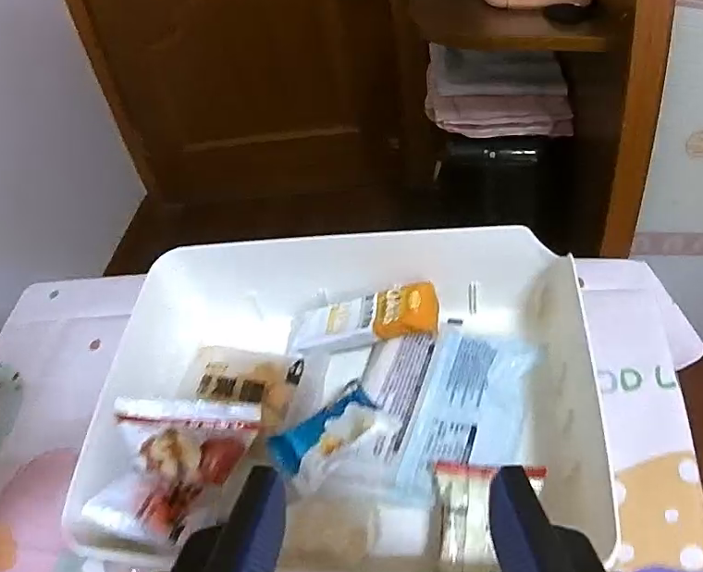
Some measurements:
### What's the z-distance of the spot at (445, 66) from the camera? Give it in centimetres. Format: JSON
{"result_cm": 109.5}

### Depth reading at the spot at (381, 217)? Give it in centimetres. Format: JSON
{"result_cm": 153.3}

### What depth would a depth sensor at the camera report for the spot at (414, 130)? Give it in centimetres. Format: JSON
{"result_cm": 145.3}

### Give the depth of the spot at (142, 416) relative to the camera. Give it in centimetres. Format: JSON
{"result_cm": 32.9}

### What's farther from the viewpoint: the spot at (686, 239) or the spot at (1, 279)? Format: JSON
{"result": "spot at (1, 279)"}

